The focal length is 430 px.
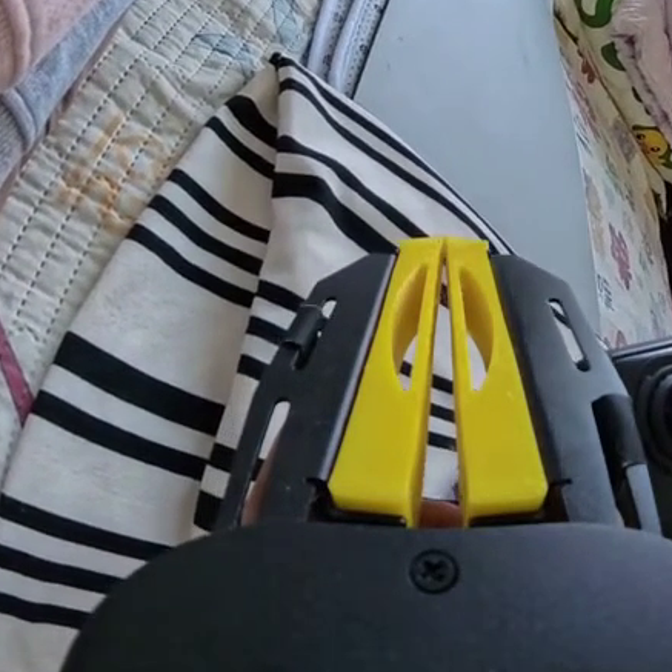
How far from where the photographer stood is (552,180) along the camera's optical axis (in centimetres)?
63.2

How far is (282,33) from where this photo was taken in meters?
0.324

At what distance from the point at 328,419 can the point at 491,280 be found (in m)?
0.050

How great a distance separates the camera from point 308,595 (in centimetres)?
5.4

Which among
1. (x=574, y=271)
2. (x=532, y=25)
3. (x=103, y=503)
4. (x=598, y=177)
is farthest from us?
(x=598, y=177)

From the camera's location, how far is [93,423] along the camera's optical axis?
207 millimetres

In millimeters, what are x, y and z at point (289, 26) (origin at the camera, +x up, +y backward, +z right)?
(274, -331, -57)

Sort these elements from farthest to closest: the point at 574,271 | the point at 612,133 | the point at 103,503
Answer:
the point at 612,133 → the point at 574,271 → the point at 103,503

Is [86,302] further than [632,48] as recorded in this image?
No

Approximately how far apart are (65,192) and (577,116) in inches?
46.12

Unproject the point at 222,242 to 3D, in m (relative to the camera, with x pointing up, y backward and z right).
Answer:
(0.056, -0.270, -0.073)

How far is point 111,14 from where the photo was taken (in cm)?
16.5

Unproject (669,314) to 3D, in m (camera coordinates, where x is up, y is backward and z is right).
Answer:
(0.021, -1.298, 1.228)

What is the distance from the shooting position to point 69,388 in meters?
0.203

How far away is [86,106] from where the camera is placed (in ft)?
0.728

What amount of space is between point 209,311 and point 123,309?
5.2cm

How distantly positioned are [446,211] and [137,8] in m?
0.300

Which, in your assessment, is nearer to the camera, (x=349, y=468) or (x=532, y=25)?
(x=349, y=468)

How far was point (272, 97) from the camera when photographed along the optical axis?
0.286 m

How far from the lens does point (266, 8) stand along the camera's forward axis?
0.315 meters

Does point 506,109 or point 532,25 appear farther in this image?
point 532,25

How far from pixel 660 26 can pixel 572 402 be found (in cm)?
169.4

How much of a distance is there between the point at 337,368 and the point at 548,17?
4.650ft
